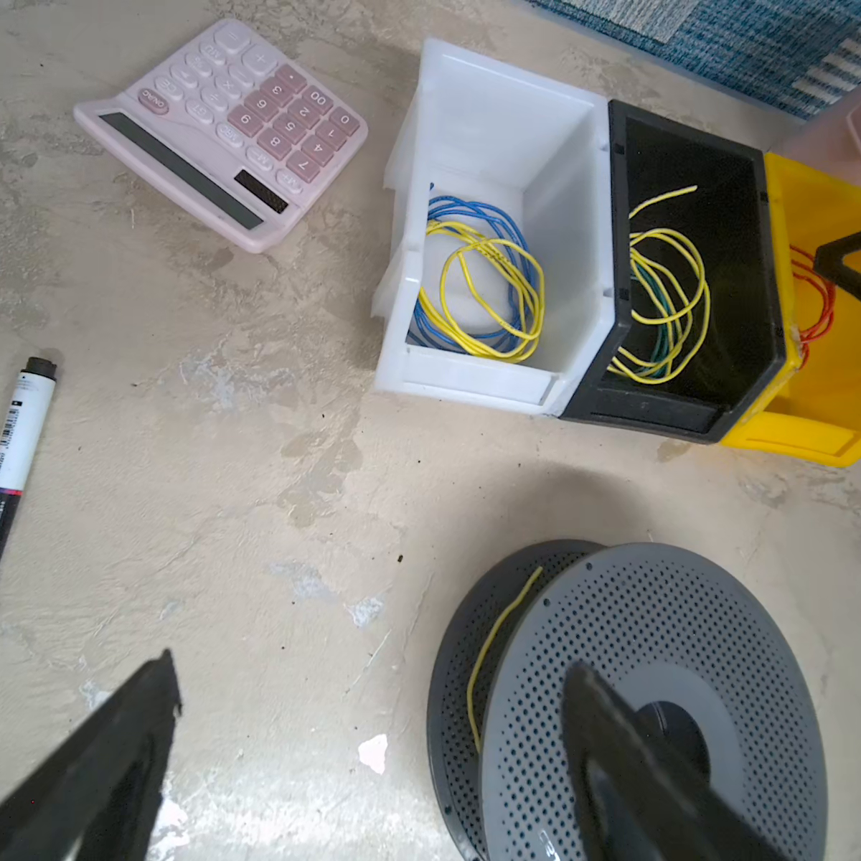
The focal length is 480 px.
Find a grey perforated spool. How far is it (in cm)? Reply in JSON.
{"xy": [647, 614], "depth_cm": 24.8}
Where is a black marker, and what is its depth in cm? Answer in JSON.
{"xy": [34, 387], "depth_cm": 24.8}
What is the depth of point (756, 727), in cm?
25.2
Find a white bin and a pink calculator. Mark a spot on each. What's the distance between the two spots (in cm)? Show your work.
White bin: at (504, 138), depth: about 31.2 cm
Pink calculator: at (226, 127), depth: about 29.3 cm
Difference in the image plane: about 17.4 cm
Depth difference = 31.2 - 29.3 = 1.9 cm
Total distance = sqrt(difference in the image plane^2 + depth difference^2) = sqrt(17.4^2 + 1.9^2) = 17.5 cm
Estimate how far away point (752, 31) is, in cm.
43.8
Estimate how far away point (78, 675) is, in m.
0.241
